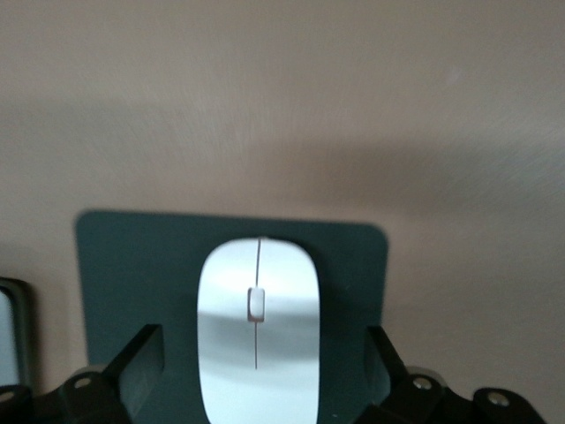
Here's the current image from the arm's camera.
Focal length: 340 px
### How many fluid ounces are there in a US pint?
16 fluid ounces

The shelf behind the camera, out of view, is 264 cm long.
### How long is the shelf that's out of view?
264 cm

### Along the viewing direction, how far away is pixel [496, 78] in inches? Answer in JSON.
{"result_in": 5.7}

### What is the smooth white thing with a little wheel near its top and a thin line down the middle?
It is a computer mouse.

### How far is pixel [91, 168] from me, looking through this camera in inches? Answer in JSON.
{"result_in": 6.7}

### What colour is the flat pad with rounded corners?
Dark green

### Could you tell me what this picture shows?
A white computer mouse rests on a dark green mat on a beige surface, with black gripper parts at the bottom edge.

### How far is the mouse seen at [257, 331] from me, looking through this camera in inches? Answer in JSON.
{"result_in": 6.1}

